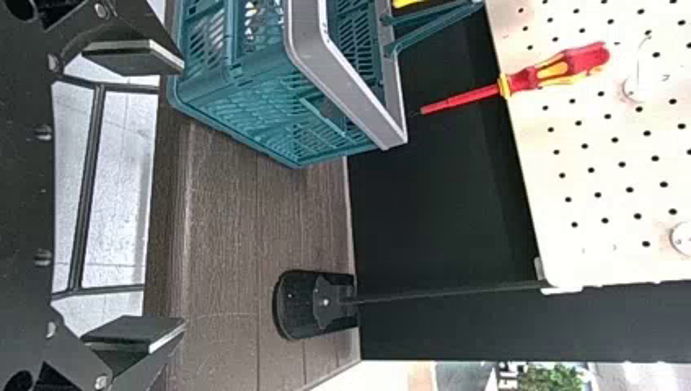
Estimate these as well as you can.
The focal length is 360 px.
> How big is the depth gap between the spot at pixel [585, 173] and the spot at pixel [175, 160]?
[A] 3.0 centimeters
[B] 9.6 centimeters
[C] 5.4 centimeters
B
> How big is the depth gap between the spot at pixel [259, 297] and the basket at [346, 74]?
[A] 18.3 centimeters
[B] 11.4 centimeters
B
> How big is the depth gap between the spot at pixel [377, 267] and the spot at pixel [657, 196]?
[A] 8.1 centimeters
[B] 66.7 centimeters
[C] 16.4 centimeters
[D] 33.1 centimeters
C
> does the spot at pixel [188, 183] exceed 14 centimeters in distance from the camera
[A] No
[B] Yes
B
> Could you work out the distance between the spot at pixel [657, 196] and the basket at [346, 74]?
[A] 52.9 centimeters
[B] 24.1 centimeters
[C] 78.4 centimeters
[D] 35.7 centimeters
D
